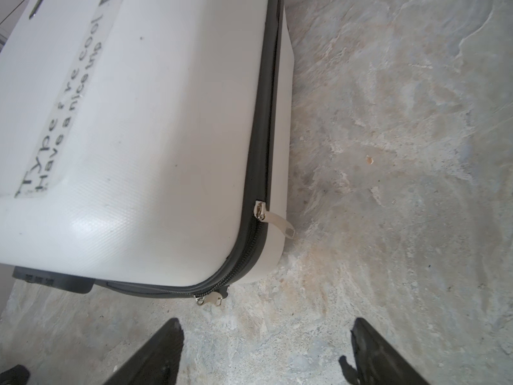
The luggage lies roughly 109 millimeters from the fingertips.
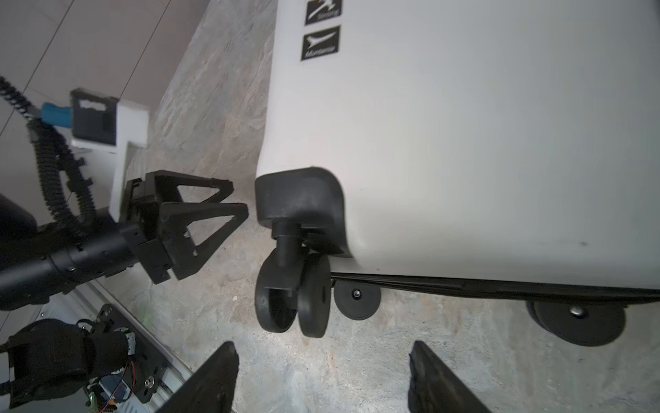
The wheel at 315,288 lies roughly 61 millimeters from the fingertips.
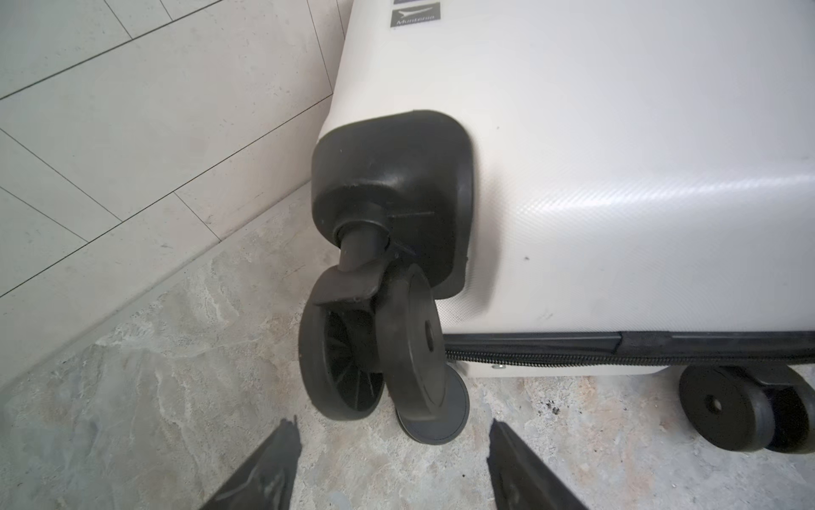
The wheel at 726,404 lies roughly 269 millimeters from the fingertips.
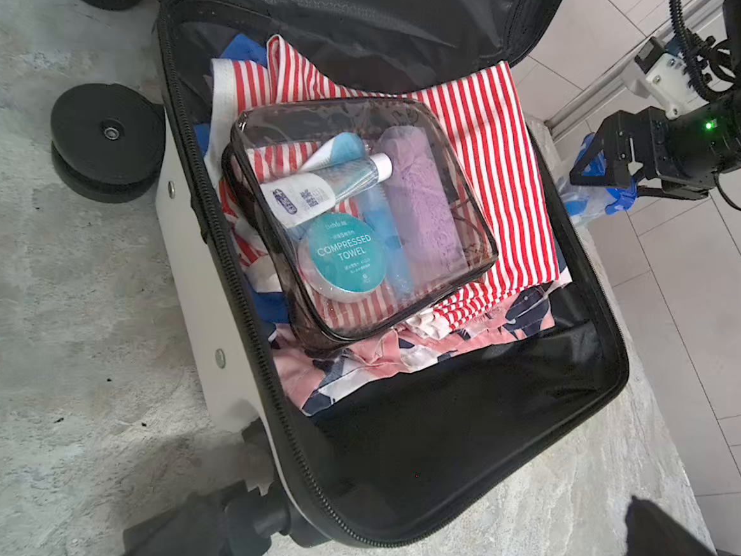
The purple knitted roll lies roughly 262 millimeters from the fingertips.
